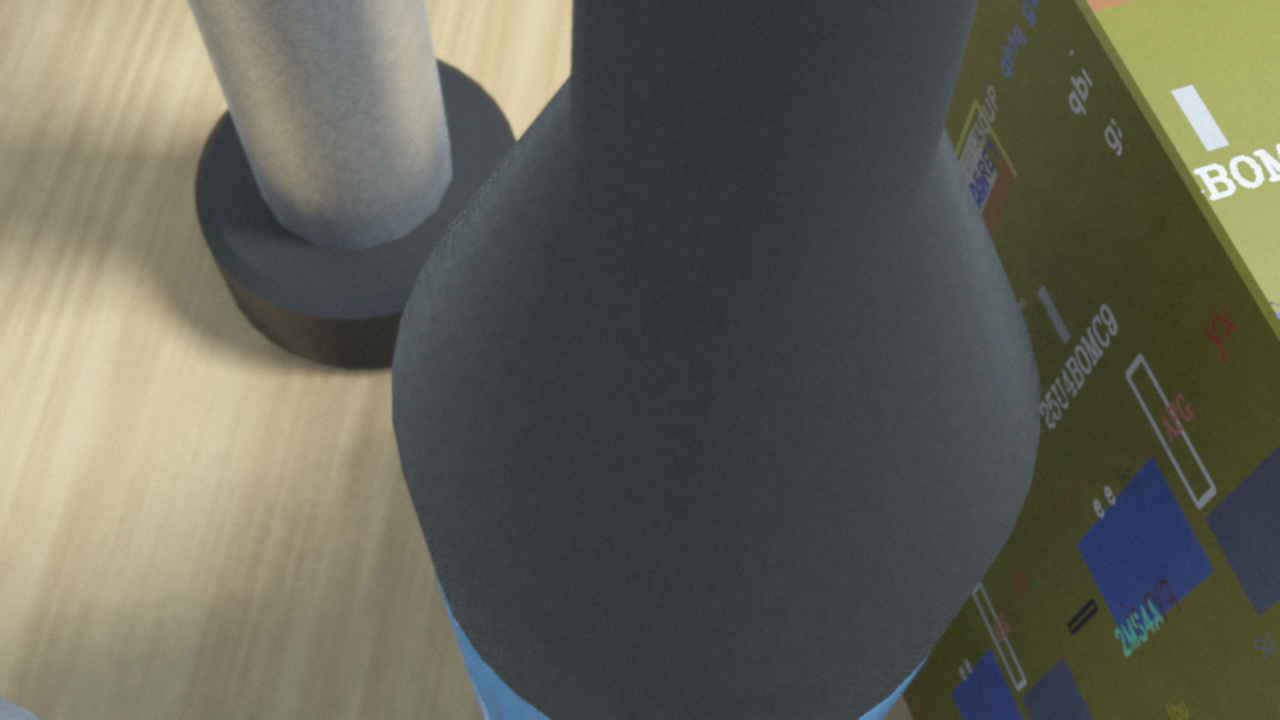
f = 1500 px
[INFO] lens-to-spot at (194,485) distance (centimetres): 36.7
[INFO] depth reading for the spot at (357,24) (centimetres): 28.9
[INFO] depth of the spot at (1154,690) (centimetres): 21.5
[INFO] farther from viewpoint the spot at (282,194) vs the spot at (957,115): spot at (282,194)
